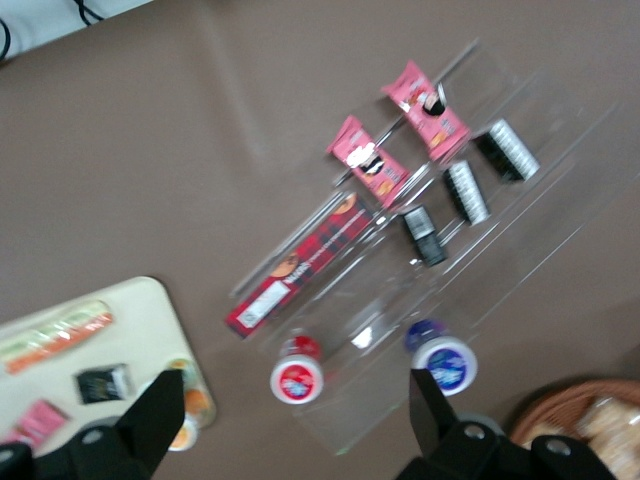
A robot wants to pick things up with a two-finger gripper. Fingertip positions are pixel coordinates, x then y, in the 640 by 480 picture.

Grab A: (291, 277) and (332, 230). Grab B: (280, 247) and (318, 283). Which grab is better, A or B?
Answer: B

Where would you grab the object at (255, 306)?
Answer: [[282, 247], [316, 282]]

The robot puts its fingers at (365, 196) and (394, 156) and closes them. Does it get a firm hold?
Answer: No

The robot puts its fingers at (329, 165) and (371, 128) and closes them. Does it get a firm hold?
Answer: Yes

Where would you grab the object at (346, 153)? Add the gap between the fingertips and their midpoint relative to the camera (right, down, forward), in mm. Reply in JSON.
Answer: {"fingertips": [[332, 173], [381, 137]], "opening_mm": 85, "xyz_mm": [46, -120, 544]}

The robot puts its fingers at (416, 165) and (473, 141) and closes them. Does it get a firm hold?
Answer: No

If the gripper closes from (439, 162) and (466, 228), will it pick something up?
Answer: Yes

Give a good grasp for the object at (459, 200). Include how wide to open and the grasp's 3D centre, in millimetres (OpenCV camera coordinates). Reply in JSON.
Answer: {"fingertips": [[436, 218], [484, 168]], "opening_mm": 84, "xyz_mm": [167, -58, 472]}

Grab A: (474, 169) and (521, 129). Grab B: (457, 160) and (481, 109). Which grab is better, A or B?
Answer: A

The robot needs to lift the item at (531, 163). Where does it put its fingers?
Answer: [[490, 119], [514, 188]]

